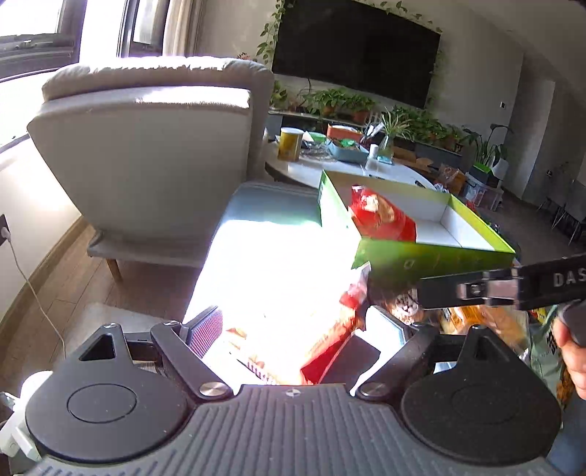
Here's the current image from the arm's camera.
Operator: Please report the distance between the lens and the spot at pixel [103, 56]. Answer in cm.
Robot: 100.3cm
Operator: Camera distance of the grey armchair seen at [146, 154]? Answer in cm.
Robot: 48.1cm
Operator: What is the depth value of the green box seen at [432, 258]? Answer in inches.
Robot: 11.1in
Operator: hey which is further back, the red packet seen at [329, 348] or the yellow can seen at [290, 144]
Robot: the yellow can
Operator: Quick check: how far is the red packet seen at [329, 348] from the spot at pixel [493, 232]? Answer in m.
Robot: 0.346m
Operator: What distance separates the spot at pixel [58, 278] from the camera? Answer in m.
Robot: 0.791m
